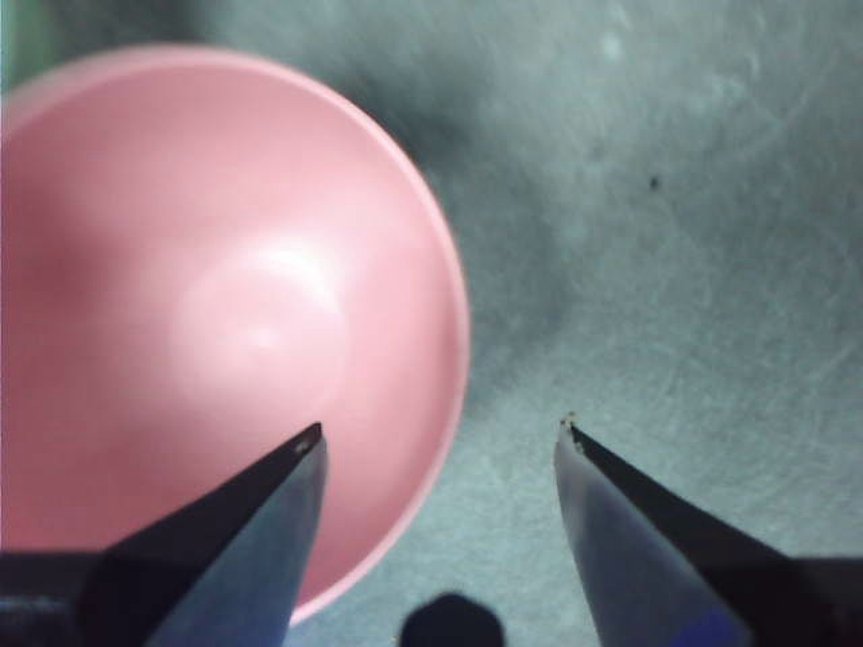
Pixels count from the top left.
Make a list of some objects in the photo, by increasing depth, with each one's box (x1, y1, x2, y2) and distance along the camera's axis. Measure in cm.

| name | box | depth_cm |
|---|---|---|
| green object | [0, 0, 57, 93] | 19.7 |
| pink bowl | [1, 46, 469, 621] | 22.4 |

